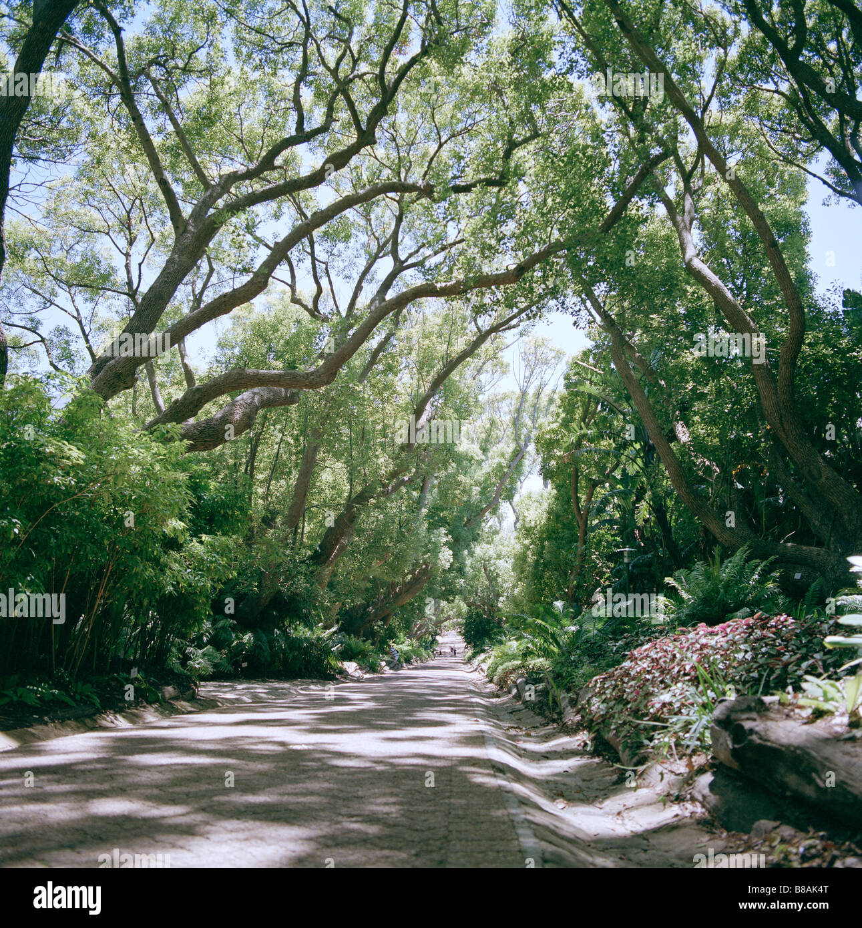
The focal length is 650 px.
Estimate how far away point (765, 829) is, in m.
3.90
